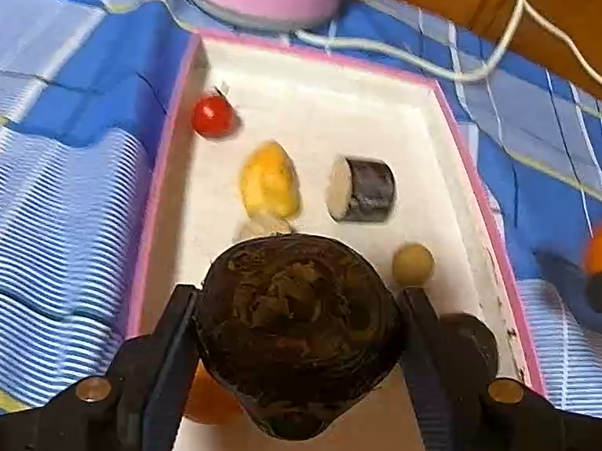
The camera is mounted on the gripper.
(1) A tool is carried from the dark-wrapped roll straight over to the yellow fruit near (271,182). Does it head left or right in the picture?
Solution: Left.
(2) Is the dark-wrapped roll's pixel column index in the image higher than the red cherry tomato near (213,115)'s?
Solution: Yes.
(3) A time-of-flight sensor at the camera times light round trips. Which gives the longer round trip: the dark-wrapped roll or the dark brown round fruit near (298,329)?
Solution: The dark-wrapped roll.
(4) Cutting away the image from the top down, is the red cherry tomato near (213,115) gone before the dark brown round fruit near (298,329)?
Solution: Yes.
